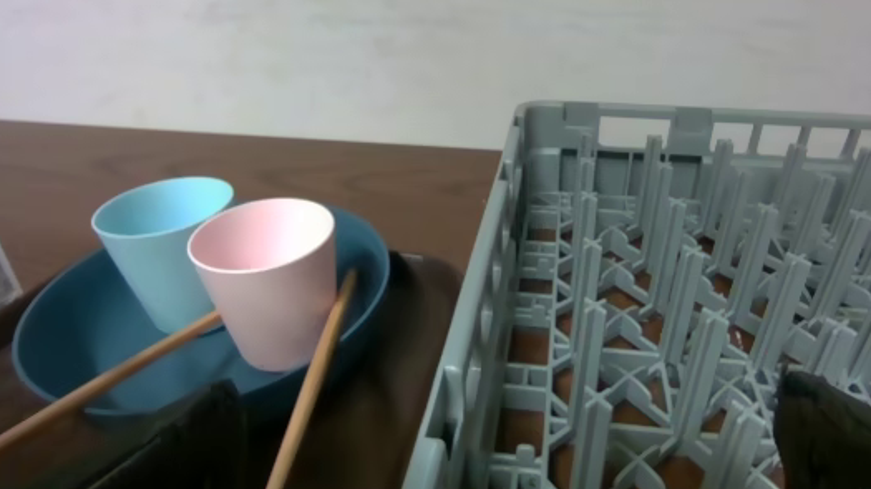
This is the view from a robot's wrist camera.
lateral correction for the dark blue plate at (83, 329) - left
the pale pink cup offset from gripper (L/R) - left 14.4 cm
the pale pink cup offset from the fingertips along pointing direction - 22.1 cm
fingertip plane to the dark blue plate - 19.3 cm
